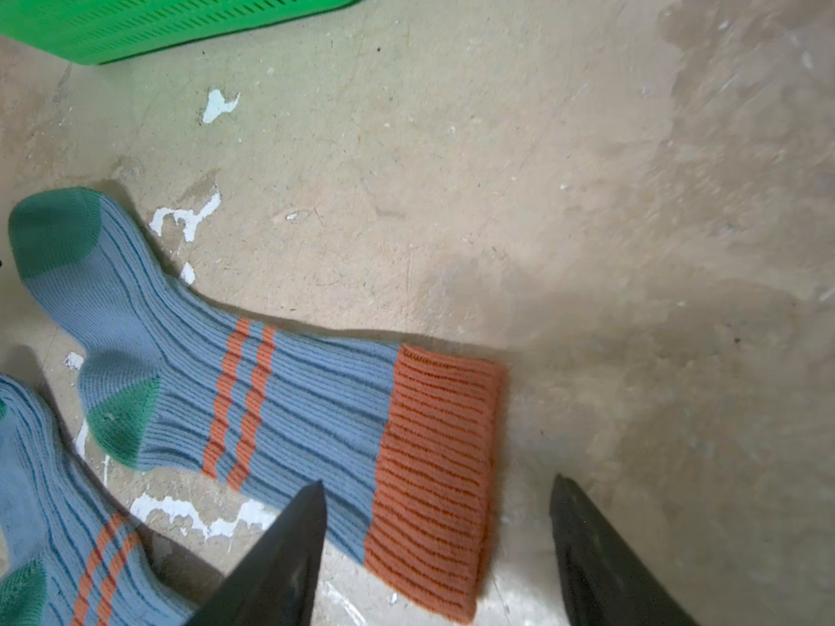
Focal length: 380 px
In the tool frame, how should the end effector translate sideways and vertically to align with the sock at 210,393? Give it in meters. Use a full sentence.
Aligning the claw with the sock at 210,393 in the tool frame takes 0.108 m left and 0.033 m down.

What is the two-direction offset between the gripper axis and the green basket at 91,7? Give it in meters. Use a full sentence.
In the gripper frame, pointing the fingers straight at the green basket at 91,7 calls for a shift of 0.192 m left and 0.125 m up.

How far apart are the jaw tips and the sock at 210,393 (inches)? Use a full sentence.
From the end effector fingertips to the sock at 210,393 it is 5.4 in.

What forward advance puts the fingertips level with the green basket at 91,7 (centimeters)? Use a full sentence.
Ignoring sideways offset, the green basket at 91,7 is ahead of the fingertips along the gripper's axis by 18.7 cm.

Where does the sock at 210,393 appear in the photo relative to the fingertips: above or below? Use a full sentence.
The sock at 210,393 appears above the fingertips in the photo.

